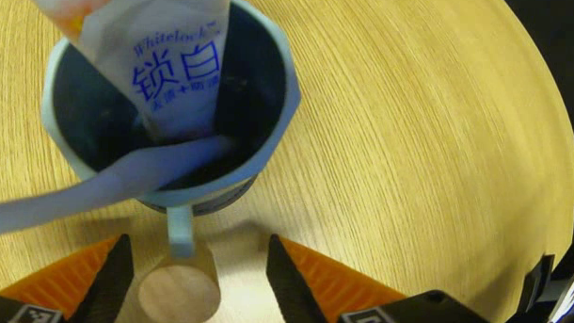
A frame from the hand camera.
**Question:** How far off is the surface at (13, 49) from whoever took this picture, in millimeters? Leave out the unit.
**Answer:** 146

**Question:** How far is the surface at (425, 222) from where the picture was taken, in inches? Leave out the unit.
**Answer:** 8.2

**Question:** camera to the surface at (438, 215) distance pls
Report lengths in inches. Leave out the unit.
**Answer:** 8.4

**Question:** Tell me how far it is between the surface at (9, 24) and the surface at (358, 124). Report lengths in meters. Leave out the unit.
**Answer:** 0.302

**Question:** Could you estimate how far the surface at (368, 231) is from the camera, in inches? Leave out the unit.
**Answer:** 7.8

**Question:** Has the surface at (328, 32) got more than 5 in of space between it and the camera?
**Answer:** Yes

